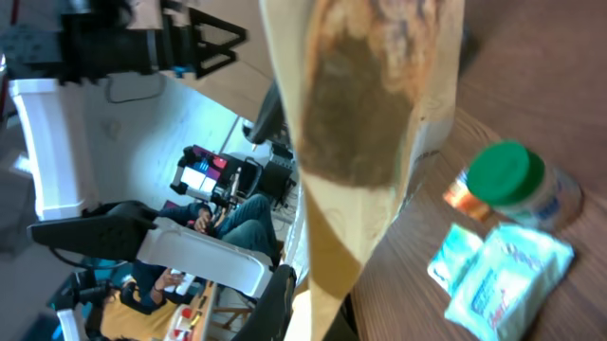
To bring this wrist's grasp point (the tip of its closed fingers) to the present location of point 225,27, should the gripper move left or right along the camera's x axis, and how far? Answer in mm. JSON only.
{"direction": "left", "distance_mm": 99}

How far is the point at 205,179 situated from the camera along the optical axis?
269.6 centimetres

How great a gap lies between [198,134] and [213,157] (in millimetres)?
1024

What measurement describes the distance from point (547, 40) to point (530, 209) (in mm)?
289

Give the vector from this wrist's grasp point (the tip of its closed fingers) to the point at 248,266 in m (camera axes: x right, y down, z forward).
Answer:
(-0.080, 0.114, 0.375)

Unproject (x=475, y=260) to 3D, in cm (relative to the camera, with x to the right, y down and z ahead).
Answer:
(19.3, 10.1, 33.6)

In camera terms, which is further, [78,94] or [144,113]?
[144,113]

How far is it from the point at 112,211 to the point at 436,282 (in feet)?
1.458

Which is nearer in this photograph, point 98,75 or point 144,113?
point 98,75

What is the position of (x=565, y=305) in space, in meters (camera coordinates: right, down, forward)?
(0.235, 0.121, 0.271)

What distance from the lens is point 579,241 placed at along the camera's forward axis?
28.3 cm

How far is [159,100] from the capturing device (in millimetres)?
3489

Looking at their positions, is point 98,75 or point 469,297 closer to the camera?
point 469,297

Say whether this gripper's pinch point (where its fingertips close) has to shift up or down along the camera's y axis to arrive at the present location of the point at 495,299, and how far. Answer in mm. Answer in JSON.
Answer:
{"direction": "down", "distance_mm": 93}

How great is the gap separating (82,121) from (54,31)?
10.9 cm

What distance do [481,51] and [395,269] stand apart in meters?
0.411

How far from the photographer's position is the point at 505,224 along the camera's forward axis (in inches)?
13.87

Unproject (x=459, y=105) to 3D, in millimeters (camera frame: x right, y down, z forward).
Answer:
(274, -110, 527)

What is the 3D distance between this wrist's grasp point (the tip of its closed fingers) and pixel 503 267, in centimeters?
30.2

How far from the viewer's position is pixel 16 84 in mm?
355

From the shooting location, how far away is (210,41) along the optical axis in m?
0.405

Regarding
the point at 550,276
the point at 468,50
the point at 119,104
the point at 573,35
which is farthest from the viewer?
the point at 119,104

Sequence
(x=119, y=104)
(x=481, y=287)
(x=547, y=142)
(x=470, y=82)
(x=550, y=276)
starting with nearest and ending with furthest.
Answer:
(x=550, y=276)
(x=481, y=287)
(x=547, y=142)
(x=470, y=82)
(x=119, y=104)

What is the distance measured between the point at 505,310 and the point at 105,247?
0.468 meters

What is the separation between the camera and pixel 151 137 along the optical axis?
3.534 m

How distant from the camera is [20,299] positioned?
2.924m

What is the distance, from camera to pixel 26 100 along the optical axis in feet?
1.189
